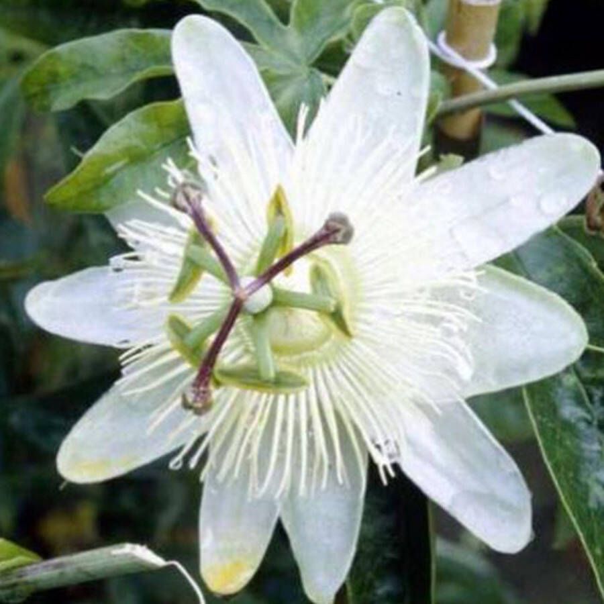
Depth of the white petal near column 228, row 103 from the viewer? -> Approx. 422 mm.
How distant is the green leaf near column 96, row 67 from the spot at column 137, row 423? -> Approx. 59 mm.
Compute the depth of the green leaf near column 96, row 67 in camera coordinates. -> Approx. 440 mm.
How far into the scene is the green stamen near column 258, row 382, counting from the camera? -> Approx. 394 mm.
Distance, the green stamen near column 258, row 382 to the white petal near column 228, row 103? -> Approx. 51 mm.
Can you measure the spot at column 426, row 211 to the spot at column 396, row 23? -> Approx. 29 mm.
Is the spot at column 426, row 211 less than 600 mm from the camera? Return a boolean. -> True
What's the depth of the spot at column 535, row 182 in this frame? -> Approx. 414 mm.
